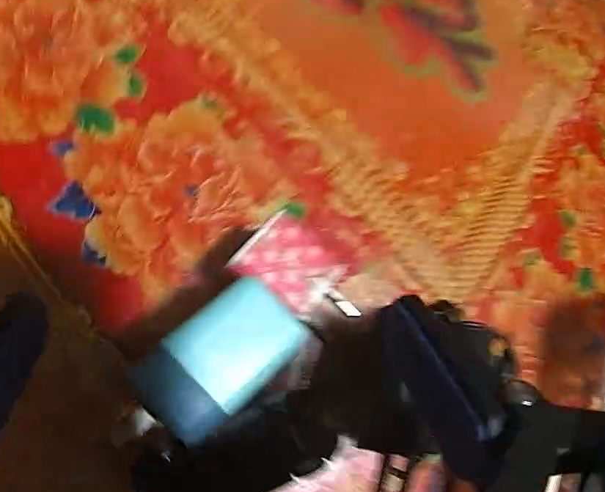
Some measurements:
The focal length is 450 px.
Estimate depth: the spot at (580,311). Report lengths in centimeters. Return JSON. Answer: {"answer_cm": 22.2}
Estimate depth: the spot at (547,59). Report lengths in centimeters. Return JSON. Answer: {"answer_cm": 27.5}
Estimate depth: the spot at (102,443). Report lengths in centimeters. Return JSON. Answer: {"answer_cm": 13.9}
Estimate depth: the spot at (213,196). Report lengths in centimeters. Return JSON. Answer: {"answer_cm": 17.5}
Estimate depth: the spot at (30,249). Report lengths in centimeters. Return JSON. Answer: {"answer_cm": 14.7}
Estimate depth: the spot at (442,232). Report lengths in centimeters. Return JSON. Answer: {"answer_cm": 20.4}
